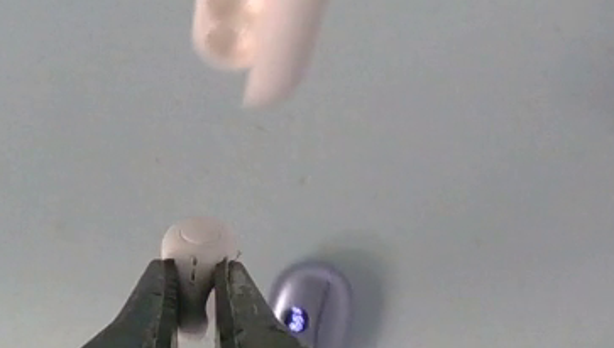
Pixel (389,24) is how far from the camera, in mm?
431 mm

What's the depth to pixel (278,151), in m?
0.425 m

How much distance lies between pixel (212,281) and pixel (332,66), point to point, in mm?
308 mm

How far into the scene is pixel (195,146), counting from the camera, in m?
0.420 m

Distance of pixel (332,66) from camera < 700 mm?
yes

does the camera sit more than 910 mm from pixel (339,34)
no

